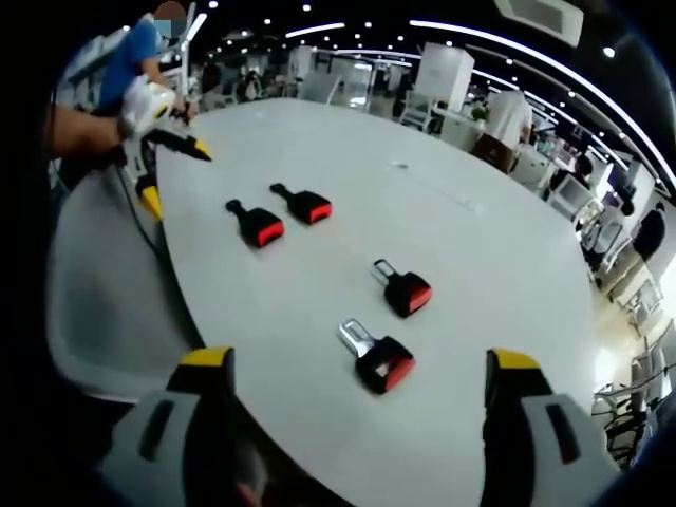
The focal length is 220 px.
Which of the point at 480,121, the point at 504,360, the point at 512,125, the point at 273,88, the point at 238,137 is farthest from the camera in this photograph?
the point at 273,88

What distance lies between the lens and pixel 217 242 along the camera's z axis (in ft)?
1.014

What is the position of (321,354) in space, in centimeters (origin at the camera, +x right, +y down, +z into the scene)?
(-2.7, 10.6, 22.2)

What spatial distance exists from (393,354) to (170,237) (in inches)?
15.33

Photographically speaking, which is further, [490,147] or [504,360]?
[490,147]

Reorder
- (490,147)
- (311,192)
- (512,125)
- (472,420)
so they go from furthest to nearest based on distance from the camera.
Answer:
(490,147)
(512,125)
(311,192)
(472,420)

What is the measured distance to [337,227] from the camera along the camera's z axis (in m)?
0.366

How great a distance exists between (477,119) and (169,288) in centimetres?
320.1

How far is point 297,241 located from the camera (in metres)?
0.332

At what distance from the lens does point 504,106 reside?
1.321 metres

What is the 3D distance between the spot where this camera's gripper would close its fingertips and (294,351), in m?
0.119

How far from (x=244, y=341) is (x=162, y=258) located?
228 mm

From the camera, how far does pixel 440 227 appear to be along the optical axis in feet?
1.355

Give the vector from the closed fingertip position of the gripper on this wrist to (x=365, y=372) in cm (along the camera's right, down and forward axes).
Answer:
(1.5, 5.3, 7.3)

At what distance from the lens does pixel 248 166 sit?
0.499m

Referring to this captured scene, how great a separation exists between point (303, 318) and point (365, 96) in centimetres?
473.6

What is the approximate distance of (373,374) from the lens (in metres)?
0.192

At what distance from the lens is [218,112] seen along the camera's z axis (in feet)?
3.601

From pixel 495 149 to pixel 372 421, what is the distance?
237.6 cm

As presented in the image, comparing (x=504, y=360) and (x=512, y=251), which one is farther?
(x=512, y=251)

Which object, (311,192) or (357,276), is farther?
(311,192)

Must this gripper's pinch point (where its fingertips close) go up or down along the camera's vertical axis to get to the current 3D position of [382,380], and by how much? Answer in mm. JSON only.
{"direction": "down", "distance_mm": 57}

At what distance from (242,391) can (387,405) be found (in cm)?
14.9

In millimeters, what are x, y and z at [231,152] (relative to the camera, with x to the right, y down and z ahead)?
(-351, -316, 566)

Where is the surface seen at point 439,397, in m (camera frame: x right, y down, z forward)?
(0.104, 0.158, 0.197)

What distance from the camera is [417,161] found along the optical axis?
0.675 meters

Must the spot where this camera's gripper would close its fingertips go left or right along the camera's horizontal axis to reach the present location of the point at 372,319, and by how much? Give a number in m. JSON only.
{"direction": "right", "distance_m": 0.027}
